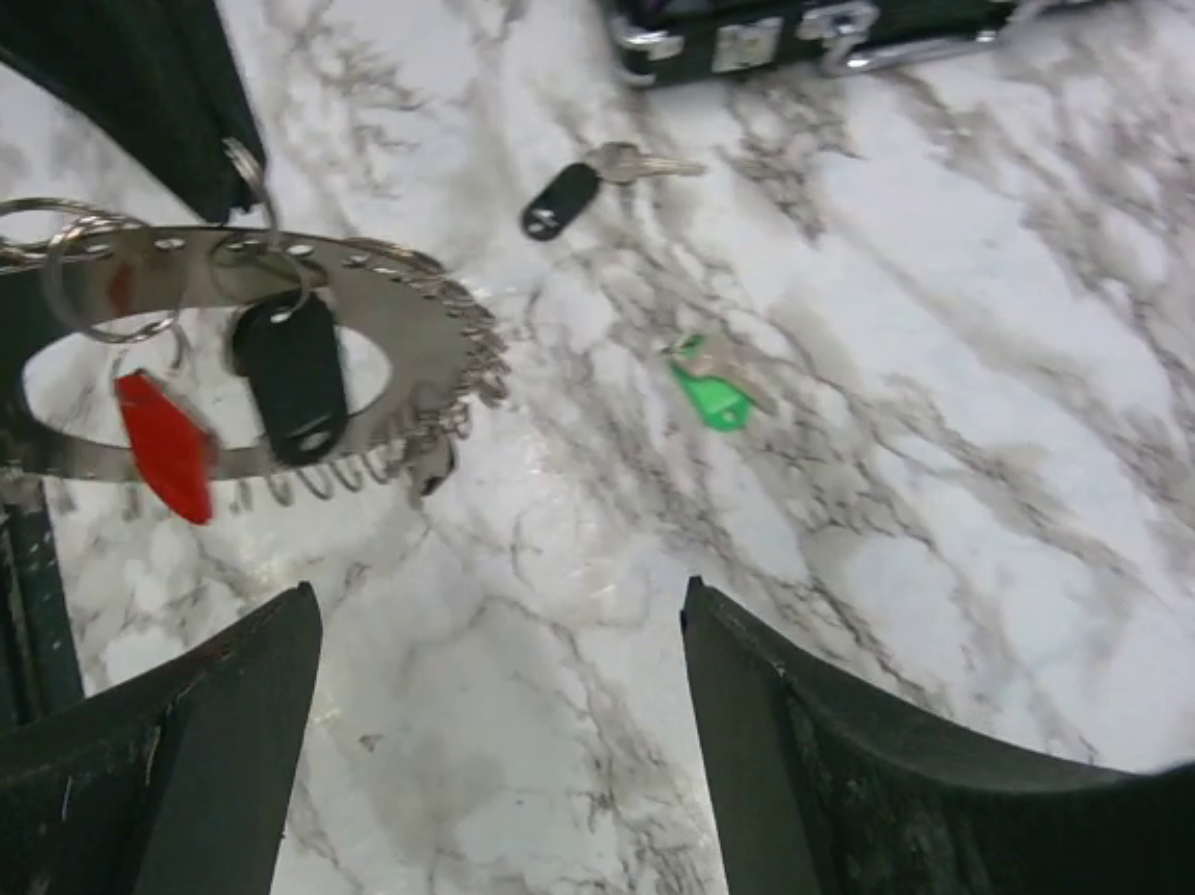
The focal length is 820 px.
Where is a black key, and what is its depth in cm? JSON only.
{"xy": [573, 190], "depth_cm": 40.0}
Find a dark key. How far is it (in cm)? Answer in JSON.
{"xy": [286, 356], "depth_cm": 16.3}
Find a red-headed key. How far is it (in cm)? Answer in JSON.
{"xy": [169, 446], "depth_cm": 17.1}
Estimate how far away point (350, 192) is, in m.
0.41
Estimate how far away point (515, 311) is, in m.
0.39
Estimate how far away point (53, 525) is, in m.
0.36
